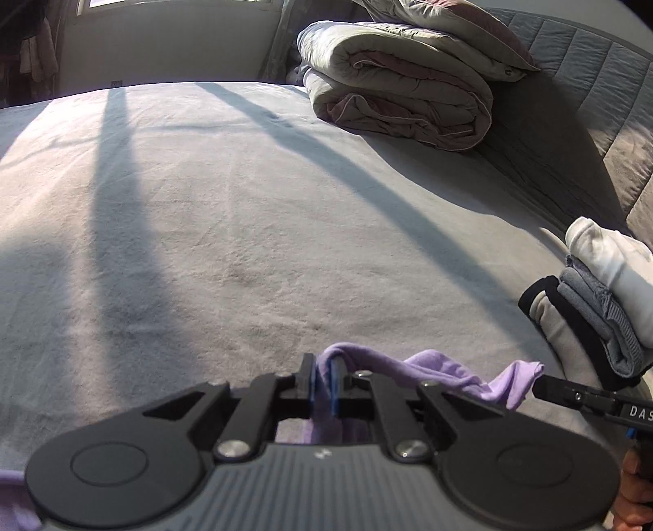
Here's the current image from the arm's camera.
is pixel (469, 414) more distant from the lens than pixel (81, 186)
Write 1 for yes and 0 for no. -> 0
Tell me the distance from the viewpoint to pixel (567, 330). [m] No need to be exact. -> roughly 0.25m
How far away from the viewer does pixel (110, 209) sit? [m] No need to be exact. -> roughly 0.27m
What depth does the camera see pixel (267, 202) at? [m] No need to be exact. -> roughly 0.33m
